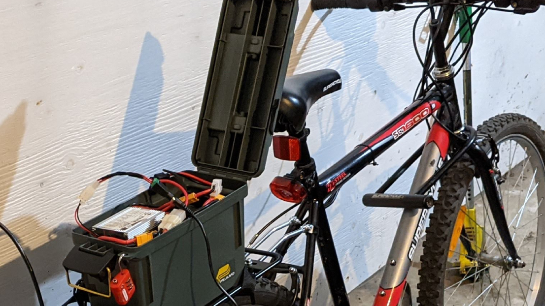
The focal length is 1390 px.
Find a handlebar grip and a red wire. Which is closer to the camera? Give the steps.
Handlebar grip: at (350, 0), depth ~ 240.1 cm
Red wire: at (159, 207), depth ~ 203.5 cm
Comparison: 203.5 < 240.1
Closer to the camera: red wire
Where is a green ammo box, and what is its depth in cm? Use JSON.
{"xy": [214, 156], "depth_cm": 212.4}
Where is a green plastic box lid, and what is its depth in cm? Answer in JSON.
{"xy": [245, 78], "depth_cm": 209.4}
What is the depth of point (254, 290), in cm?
215.9
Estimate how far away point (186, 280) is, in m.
2.027
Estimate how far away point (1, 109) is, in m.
2.052
